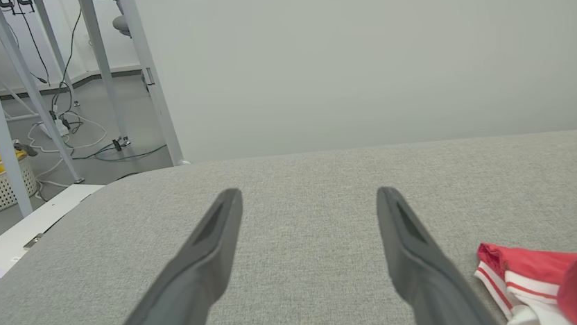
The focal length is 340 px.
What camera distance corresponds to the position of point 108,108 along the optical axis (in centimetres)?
221.3

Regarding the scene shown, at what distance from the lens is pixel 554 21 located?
564 mm

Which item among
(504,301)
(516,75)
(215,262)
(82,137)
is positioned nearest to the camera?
(215,262)

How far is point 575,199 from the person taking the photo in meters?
0.30

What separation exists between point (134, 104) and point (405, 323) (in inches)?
92.31

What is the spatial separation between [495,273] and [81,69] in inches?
130.48

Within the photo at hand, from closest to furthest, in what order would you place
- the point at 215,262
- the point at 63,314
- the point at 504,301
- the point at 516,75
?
the point at 215,262
the point at 504,301
the point at 63,314
the point at 516,75

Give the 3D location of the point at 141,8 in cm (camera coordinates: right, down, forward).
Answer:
(-27.3, -28.7, 63.7)

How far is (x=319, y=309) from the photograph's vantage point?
0.793ft

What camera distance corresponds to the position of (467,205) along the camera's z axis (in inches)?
12.42

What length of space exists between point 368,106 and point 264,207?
399mm

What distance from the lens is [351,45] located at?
0.62m

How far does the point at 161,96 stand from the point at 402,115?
1.646 ft

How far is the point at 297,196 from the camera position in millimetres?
371

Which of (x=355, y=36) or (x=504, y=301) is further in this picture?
(x=355, y=36)

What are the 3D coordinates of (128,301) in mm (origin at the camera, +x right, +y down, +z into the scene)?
(-132, 115, 275)

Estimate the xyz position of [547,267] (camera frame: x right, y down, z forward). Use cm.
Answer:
(17.6, 7.1, 21.9)

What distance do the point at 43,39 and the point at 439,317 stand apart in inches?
123.73

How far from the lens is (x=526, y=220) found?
286mm

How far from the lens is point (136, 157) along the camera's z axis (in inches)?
59.03

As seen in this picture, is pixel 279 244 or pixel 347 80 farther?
pixel 347 80

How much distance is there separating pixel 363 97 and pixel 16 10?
273.2cm

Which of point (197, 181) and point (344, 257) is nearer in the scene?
point (344, 257)
